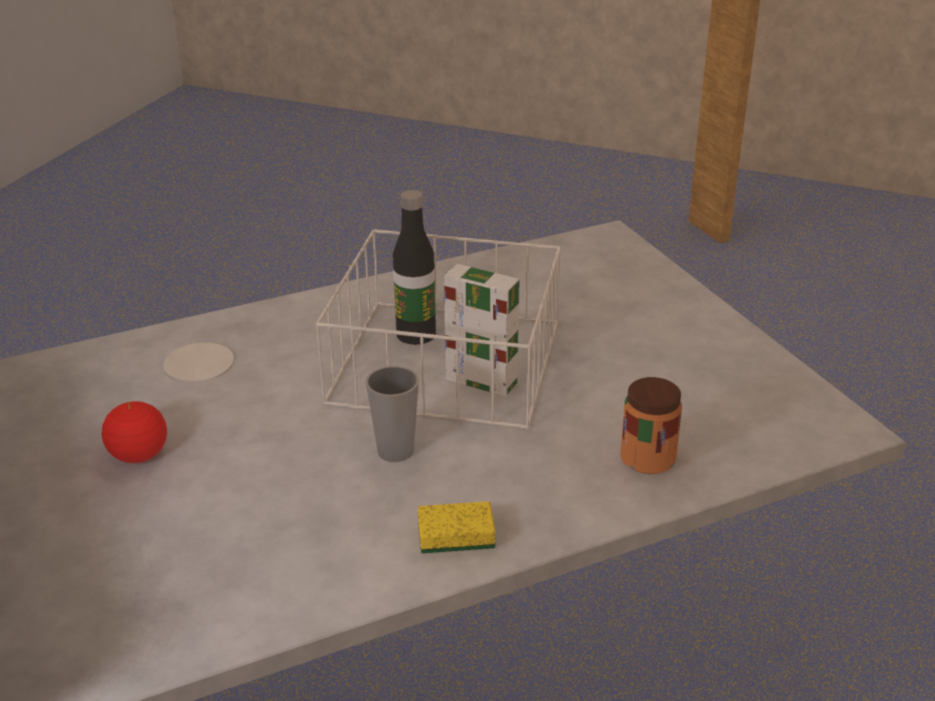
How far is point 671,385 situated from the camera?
1454 mm

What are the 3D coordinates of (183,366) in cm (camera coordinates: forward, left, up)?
(168.5, 41.0, -2.3)

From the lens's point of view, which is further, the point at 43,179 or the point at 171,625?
the point at 43,179

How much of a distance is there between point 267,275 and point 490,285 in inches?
88.92

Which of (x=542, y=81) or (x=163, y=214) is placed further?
(x=542, y=81)

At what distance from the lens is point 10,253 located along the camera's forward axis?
3.83 metres

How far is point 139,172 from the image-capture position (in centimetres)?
436.4

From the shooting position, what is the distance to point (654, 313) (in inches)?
71.26

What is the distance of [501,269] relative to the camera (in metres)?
1.93

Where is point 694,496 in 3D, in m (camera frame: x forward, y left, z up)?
(1.442, -0.280, -0.180)

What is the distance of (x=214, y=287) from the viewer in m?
3.64

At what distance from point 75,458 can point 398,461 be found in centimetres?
42.0

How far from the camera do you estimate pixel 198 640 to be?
1.25 meters

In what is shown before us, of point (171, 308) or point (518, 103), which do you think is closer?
point (171, 308)

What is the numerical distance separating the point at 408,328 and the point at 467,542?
45.8 cm

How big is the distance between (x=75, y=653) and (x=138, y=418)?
0.33 m

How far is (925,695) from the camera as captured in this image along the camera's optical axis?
2.27 m
